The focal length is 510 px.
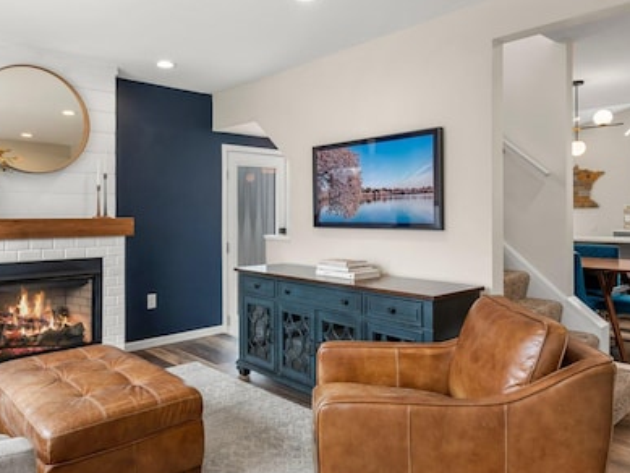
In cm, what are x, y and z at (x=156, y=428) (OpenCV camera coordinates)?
(-63, 75, 196)

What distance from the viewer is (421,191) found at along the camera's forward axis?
10.6 ft

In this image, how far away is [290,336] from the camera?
11.1 ft

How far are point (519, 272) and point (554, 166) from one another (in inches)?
31.3

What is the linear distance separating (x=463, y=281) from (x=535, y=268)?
107 cm

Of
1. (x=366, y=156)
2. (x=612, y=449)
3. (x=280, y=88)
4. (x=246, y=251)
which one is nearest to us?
(x=612, y=449)

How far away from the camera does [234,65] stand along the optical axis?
387 centimetres

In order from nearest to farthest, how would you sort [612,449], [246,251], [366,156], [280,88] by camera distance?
[612,449], [366,156], [280,88], [246,251]

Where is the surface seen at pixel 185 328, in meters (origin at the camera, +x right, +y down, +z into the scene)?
(-1.22, 0.85, 4.66)

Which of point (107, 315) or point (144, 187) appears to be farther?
point (144, 187)

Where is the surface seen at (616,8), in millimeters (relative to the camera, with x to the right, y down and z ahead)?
(1394, -1069, 2493)

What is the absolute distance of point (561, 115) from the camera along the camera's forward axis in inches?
146

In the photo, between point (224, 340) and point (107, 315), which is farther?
point (224, 340)

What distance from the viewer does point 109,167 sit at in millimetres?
3781

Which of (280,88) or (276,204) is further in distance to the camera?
(276,204)

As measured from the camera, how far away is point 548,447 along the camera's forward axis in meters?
1.60

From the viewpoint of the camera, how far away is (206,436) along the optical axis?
8.90ft

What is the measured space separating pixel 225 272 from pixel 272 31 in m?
2.53

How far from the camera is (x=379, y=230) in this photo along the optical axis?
3.49 meters

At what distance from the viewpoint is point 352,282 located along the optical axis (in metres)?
3.08

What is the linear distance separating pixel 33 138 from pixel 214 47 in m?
1.43

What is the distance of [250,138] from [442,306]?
10.2ft

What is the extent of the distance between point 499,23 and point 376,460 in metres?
2.35
